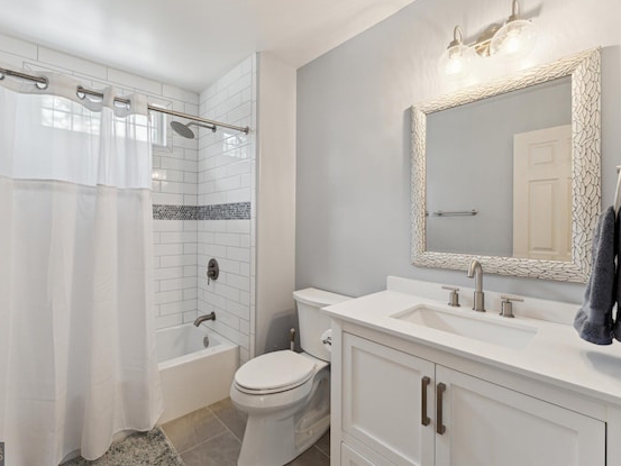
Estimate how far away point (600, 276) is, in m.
0.747
